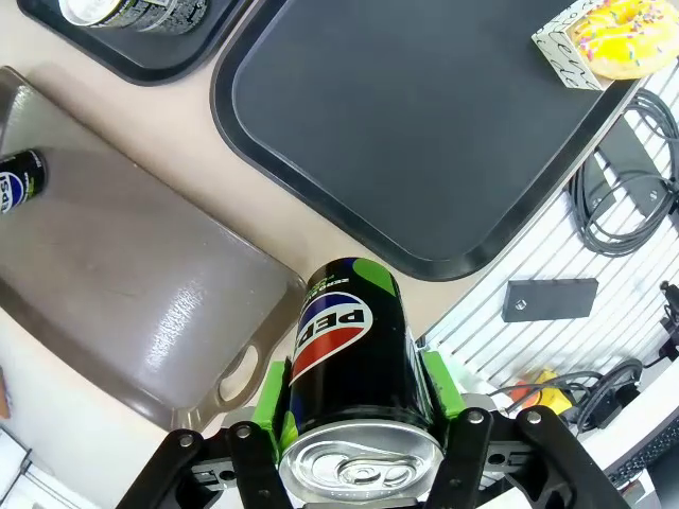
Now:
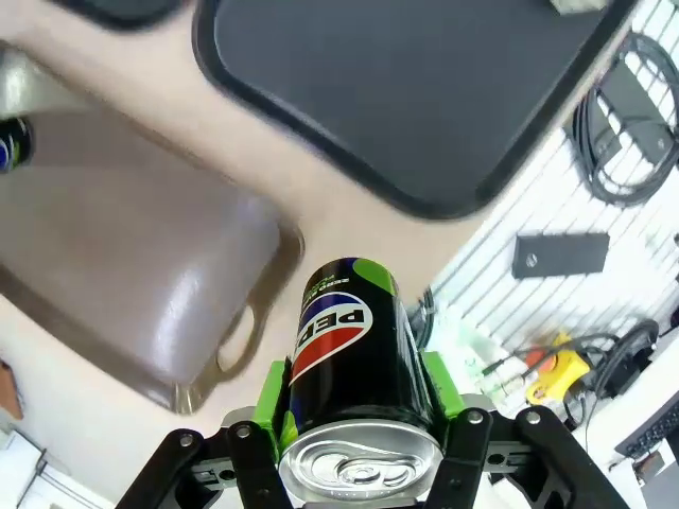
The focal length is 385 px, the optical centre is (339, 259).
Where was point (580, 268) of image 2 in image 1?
[568, 312]
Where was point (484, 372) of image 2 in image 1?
hidden
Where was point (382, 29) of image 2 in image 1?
[392, 99]
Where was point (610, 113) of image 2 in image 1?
[606, 168]
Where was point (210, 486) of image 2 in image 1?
on the gripper
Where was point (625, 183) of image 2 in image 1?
[616, 233]
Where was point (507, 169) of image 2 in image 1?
[501, 234]
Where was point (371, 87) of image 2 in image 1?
[378, 156]
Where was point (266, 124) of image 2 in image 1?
[277, 185]
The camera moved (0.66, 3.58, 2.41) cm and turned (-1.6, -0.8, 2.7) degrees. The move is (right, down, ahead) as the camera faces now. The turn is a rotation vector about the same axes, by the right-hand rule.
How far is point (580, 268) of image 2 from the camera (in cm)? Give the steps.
Match in image 1: (568, 312)
Lens distortion: too large to triangulate
Depth by eye ≈ 47.7 cm
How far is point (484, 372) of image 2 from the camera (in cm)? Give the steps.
Match in image 1: hidden, so can't triangulate
Depth by eye ≈ 52.9 cm
